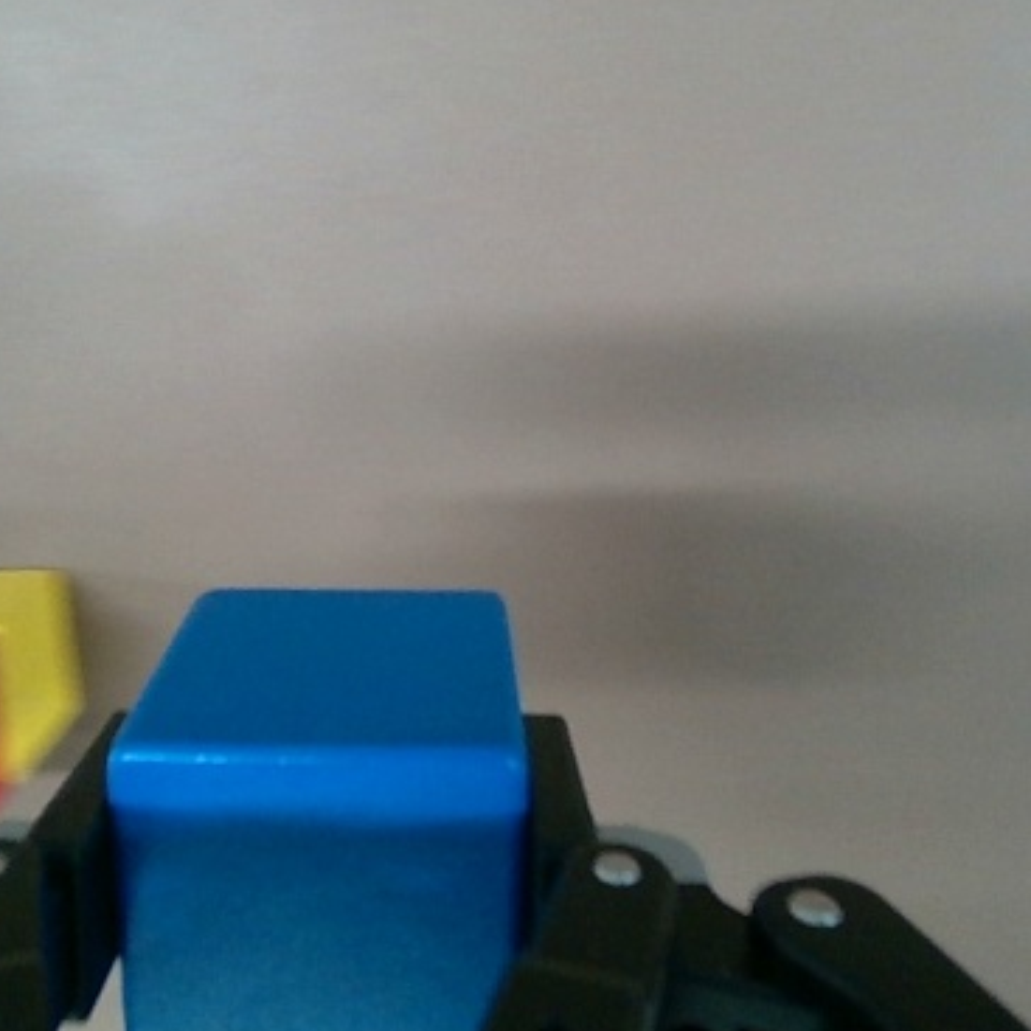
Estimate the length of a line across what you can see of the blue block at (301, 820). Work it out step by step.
Actual size ≈ 4.7 cm
Edge pixels: (116, 820), (523, 820)
Apparent size = 523 - 116 = 407 px
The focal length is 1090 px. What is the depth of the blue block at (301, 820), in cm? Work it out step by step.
Depth = focal length · actual size / apparent size = 1090 · 4.7 / 407 = 12.6 cm
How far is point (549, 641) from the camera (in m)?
0.339
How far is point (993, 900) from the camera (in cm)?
34.0
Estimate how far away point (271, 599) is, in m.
0.165
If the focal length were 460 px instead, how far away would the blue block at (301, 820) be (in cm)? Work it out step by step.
Depth = focal length · actual size / apparent size = 460 · 4.7 / 407 = 5.3 cm
